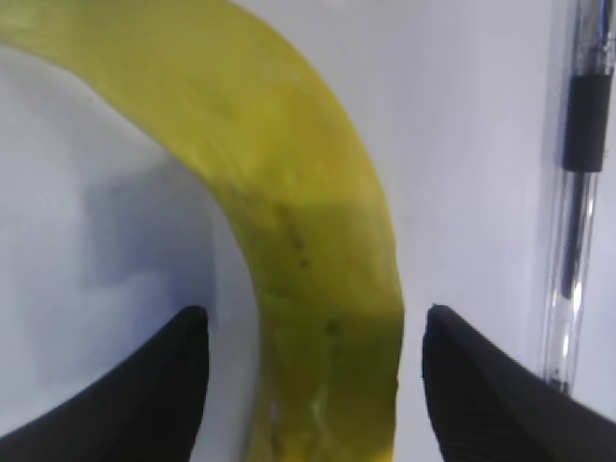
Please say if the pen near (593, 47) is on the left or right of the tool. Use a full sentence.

The side of the gripper that the pen near (593, 47) is on is the right.

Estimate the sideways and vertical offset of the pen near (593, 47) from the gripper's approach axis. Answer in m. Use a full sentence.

The alignment correction needed for the pen near (593, 47) in the gripper's own frame is 0.086 m right and 0.068 m up.

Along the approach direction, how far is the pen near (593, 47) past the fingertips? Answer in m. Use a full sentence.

The along-axis distance from the fingertips to the pen near (593, 47) works out to 0.057 m.

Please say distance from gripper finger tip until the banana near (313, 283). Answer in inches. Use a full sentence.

The Euclidean distance from the gripper fingertips to the banana near (313, 283) is 1.0 in.

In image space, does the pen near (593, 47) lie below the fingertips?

No.

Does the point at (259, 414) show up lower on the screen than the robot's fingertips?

Yes.

